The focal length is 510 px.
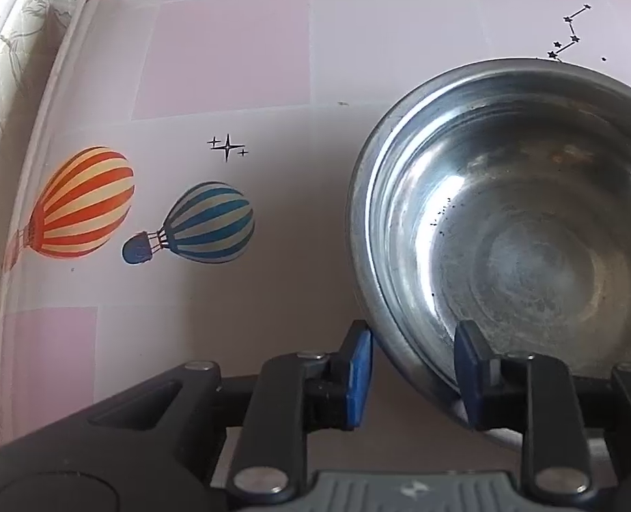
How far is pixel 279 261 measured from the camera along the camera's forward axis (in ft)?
0.715

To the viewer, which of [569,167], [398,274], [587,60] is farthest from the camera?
[587,60]

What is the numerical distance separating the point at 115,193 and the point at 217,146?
0.185ft

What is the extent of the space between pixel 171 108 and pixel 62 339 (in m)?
0.130

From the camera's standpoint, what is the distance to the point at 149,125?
25.4 cm

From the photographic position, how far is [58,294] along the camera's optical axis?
0.219m

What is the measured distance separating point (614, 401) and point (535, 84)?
14.3 cm

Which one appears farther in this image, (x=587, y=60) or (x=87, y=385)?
(x=587, y=60)

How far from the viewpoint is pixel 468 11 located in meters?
0.273

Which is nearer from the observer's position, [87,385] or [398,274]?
[398,274]

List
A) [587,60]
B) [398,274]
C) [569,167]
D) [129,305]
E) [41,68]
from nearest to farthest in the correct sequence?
1. [398,274]
2. [569,167]
3. [129,305]
4. [587,60]
5. [41,68]

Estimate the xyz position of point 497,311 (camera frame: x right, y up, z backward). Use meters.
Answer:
(0.065, -0.021, -0.174)

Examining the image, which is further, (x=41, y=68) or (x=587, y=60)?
(x=41, y=68)

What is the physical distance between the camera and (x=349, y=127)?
0.800 feet

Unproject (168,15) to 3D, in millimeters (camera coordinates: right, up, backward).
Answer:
(-100, 150, -292)

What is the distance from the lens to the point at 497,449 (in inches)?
7.05

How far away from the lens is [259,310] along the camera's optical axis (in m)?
0.210

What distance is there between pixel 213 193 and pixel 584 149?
0.166 meters

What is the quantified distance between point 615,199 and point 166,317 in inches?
7.66

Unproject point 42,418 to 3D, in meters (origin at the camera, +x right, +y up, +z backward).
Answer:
(-0.125, -0.073, -0.197)

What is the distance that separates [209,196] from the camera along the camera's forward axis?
233 millimetres

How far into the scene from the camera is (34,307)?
219 millimetres

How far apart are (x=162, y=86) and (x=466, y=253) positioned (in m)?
0.189
